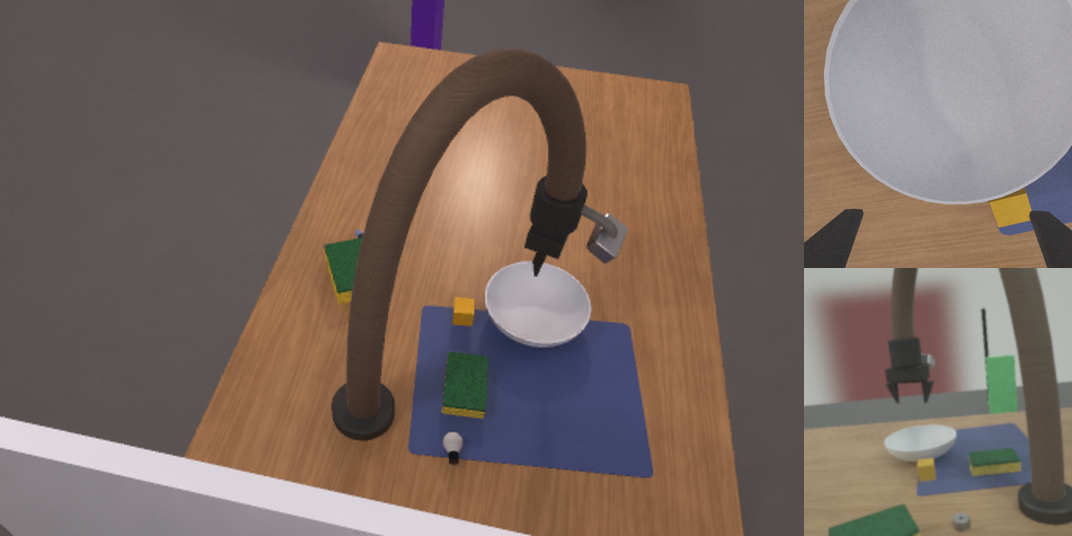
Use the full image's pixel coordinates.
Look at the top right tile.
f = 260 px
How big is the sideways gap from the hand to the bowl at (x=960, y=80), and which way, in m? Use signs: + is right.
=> +0.011
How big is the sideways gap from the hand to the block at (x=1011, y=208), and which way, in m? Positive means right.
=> +0.058
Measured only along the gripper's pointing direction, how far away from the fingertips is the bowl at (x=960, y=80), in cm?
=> 12.4
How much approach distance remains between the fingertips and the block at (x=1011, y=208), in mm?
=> 96
